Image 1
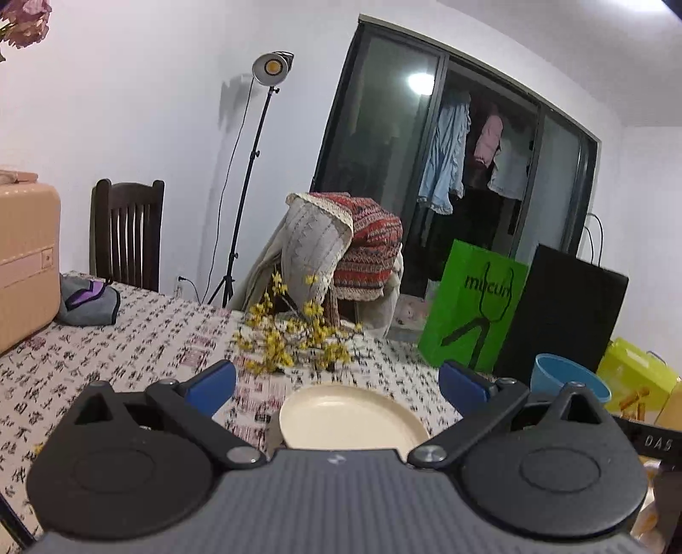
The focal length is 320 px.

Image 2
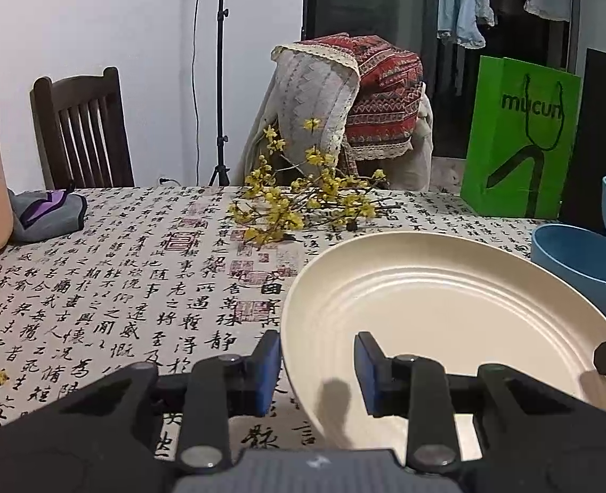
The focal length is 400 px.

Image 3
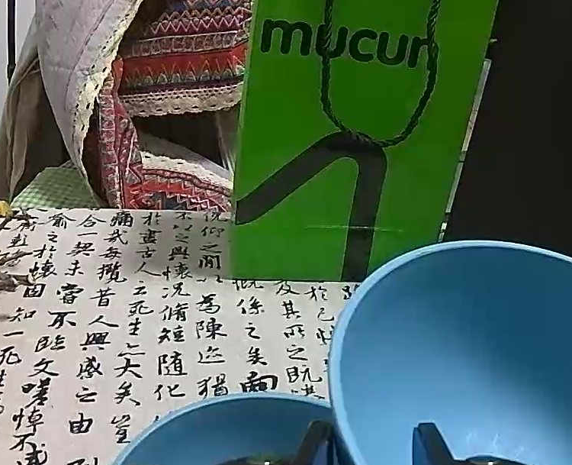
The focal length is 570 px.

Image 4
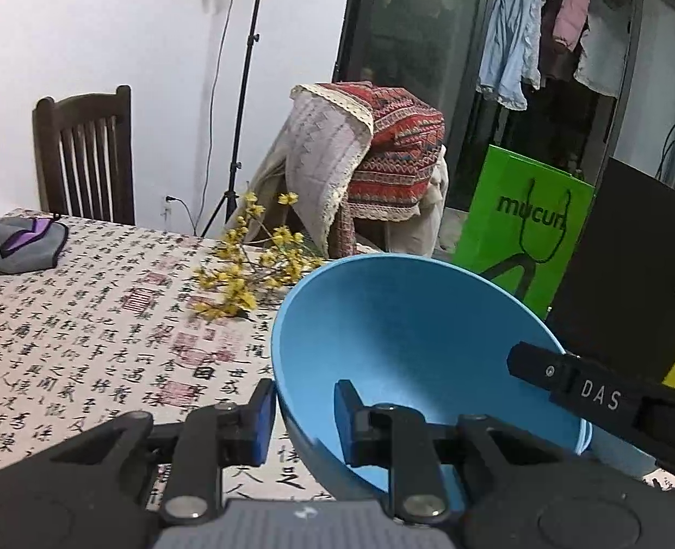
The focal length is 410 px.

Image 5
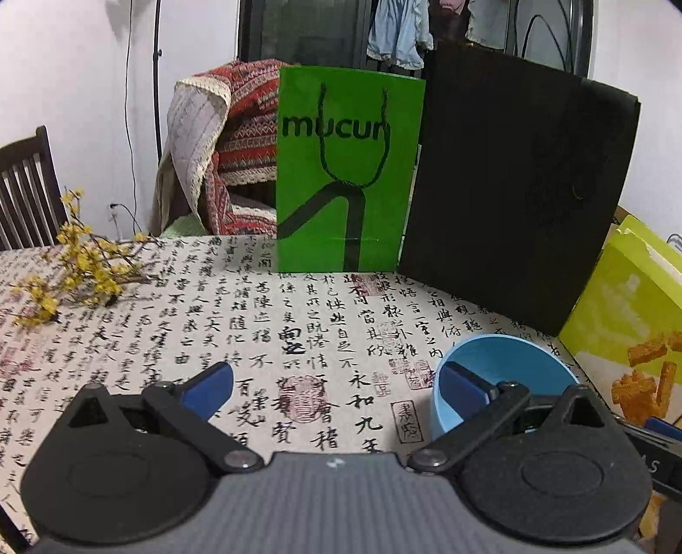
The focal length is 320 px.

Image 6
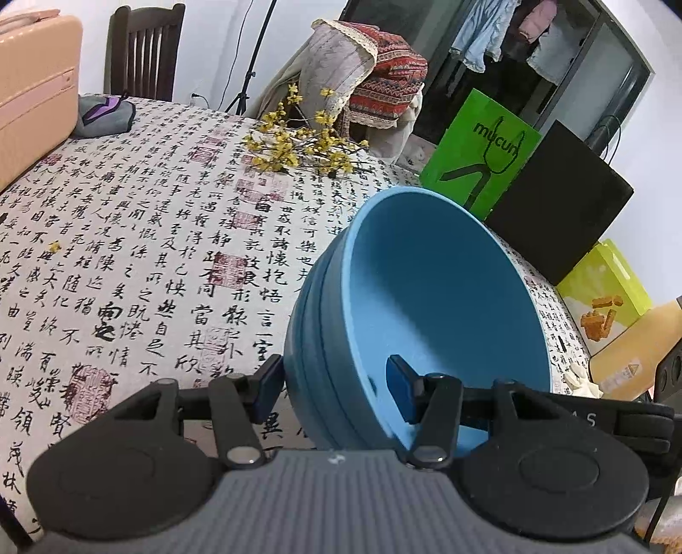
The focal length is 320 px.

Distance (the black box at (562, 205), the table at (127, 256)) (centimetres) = 83.4
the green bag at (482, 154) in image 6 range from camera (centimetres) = 60.7
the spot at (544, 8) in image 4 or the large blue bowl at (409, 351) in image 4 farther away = spot at (544, 8) in image 4
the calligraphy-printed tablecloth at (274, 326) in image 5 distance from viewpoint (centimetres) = 36.3
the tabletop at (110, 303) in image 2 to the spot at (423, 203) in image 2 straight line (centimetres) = 52.9
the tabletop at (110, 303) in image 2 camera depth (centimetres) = 38.5
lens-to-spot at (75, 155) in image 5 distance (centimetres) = 94.2
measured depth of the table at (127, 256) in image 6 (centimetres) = 29.8
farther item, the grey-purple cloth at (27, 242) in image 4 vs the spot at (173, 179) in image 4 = spot at (173, 179) in image 4
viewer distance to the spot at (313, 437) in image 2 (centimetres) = 25.5
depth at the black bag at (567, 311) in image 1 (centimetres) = 59.0
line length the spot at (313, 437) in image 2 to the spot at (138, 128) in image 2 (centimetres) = 138.5
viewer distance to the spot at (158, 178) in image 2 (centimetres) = 160.6
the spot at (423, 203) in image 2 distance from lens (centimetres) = 68.0
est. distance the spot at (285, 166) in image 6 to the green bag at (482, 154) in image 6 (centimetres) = 42.1
